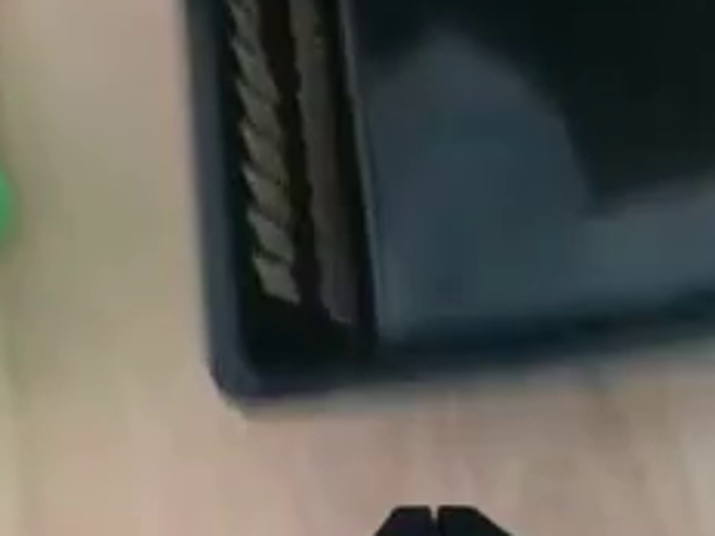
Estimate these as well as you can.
<question>Range to the surface at [500, 454]?</question>
<answer>The depth is 16.9 centimetres.</answer>
<question>What distance is there between the surface at [667, 72] and the surface at [4, 229]?</question>
<answer>The distance is about 12.9 centimetres.</answer>
<question>The surface at [152, 41] — depth?</question>
<answer>Estimated at 20.4 centimetres.</answer>
<question>What distance is the surface at [454, 1] from the camera at?</question>
<answer>It's about 18.8 centimetres away.</answer>
<question>For the log: distance between the surface at [389, 460] and the surface at [97, 479]?</question>
<answer>Estimated: 5.6 centimetres.</answer>
